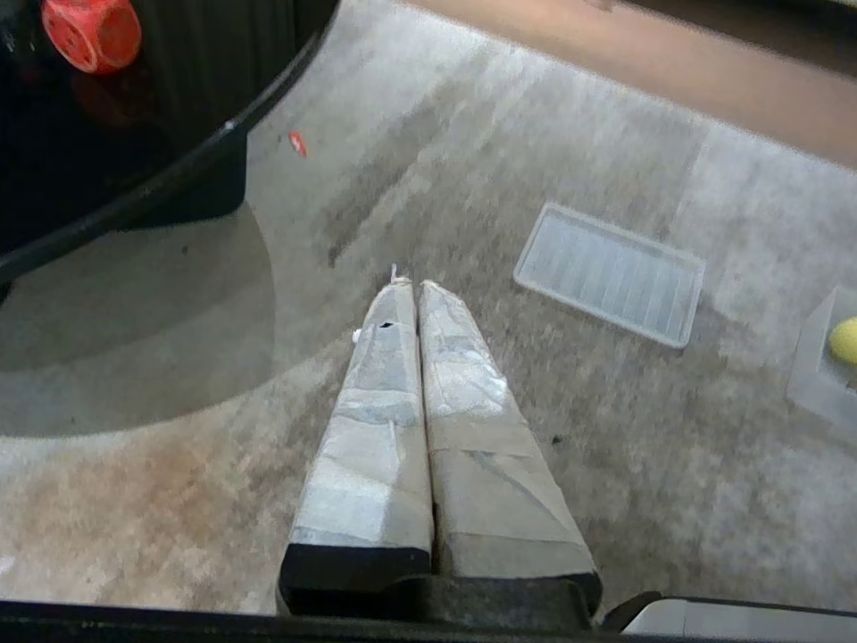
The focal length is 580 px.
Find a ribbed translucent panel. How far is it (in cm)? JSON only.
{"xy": [608, 273], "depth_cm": 89.6}
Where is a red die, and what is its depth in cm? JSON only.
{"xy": [90, 30], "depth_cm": 40.6}
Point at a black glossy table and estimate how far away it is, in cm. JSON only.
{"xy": [81, 214], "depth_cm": 36.2}
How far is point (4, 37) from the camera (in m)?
0.464
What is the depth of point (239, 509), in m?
0.696
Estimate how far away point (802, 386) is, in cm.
78.9
